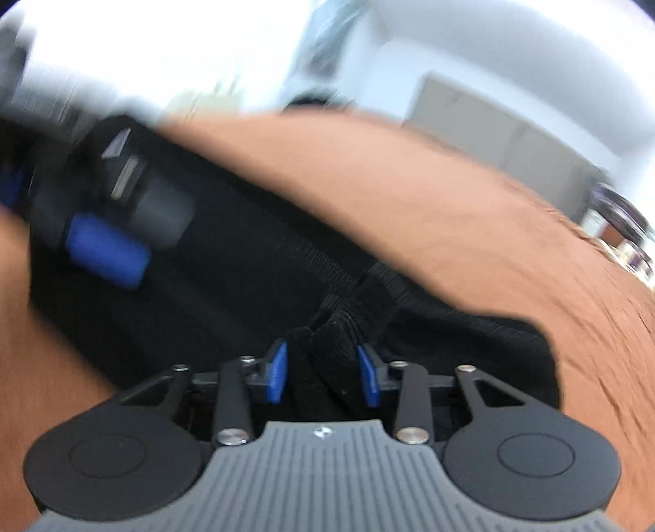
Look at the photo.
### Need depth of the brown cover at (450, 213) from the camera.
63.7 centimetres

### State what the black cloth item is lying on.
an orange-brown cloth surface

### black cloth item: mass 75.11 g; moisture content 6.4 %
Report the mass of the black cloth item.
The black cloth item has a mass of 75.11 g.

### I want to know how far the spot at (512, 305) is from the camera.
41.9 centimetres

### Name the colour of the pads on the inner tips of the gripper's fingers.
blue

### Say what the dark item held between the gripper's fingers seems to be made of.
It seems to be made of fabric.

